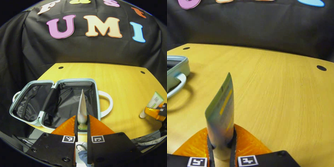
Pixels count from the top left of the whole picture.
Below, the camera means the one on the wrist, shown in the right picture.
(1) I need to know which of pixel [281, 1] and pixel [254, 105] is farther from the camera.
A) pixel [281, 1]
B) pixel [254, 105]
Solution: A
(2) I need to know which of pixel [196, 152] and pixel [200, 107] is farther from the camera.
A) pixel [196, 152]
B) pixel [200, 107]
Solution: B
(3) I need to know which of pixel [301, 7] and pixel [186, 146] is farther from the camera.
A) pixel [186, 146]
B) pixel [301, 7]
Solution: B
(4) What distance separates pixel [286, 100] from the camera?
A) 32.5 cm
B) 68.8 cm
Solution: A
